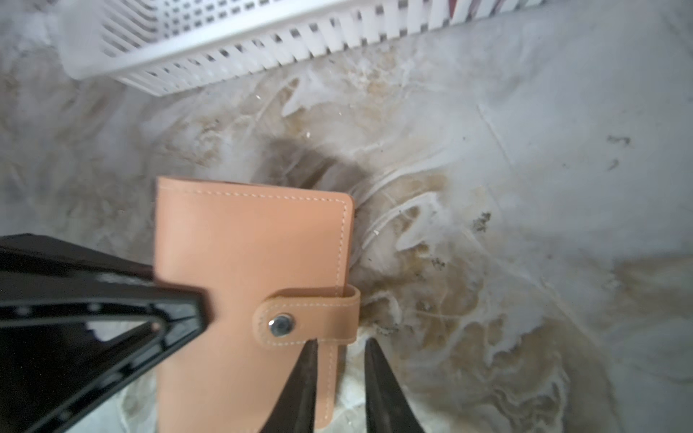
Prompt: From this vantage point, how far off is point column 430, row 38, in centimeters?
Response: approx. 11.8 centimeters

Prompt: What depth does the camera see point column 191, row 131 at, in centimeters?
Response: approx. 15.6 centimeters

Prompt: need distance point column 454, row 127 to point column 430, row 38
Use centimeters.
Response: approx. 4.4 centimeters

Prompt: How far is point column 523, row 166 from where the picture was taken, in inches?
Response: approx. 4.1 inches

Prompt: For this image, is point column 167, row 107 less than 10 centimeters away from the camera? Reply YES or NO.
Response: NO

